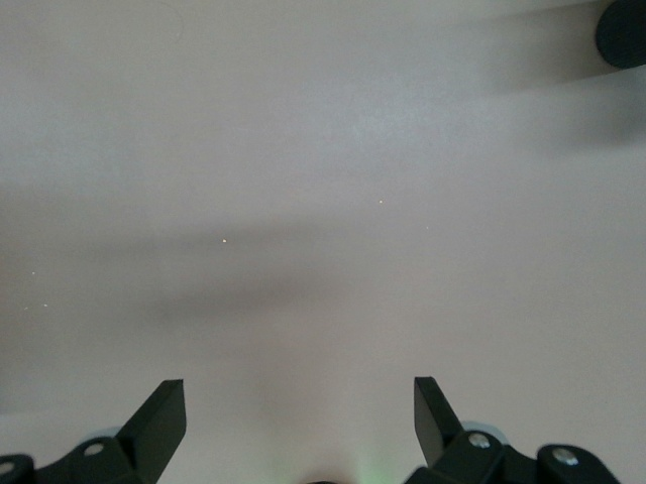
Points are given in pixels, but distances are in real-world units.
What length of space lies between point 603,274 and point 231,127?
1.994ft

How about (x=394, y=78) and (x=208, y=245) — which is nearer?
(x=394, y=78)

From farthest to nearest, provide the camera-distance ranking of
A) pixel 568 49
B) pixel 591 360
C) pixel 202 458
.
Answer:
1. pixel 202 458
2. pixel 591 360
3. pixel 568 49

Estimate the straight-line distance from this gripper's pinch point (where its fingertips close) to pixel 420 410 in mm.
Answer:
50

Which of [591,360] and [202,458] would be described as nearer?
[591,360]

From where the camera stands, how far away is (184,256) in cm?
60.7

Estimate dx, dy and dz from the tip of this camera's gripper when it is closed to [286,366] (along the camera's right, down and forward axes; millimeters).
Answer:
(-54, 142, 476)

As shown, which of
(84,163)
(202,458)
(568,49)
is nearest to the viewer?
(568,49)

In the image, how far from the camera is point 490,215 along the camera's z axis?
1.920 feet

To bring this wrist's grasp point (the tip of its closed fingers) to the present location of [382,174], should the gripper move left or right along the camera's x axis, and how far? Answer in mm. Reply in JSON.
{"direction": "right", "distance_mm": 94}

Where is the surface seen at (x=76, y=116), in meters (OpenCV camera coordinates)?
(-0.366, -0.187, 0.568)

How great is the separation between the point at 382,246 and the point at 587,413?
45.4 cm

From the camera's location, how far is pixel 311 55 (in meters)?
0.55

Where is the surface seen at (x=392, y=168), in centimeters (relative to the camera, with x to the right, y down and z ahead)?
(9.8, -11.0, 57.5)

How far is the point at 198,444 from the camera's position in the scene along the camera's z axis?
67.2 cm

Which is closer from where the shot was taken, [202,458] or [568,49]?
[568,49]

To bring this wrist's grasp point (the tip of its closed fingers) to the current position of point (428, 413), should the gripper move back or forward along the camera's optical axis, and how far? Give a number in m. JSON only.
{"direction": "back", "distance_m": 0.036}

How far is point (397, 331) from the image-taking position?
62.4 centimetres

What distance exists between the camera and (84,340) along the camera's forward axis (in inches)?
25.13

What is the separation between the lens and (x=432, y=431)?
0.12 m

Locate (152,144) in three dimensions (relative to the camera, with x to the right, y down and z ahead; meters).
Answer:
(-0.255, -0.146, 0.574)

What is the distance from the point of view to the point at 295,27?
0.54 m

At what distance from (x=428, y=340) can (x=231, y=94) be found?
481 millimetres

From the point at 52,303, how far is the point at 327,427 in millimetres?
495

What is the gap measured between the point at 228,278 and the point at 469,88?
45.5 centimetres

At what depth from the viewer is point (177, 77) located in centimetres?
55.5

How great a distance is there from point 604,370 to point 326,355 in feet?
1.49
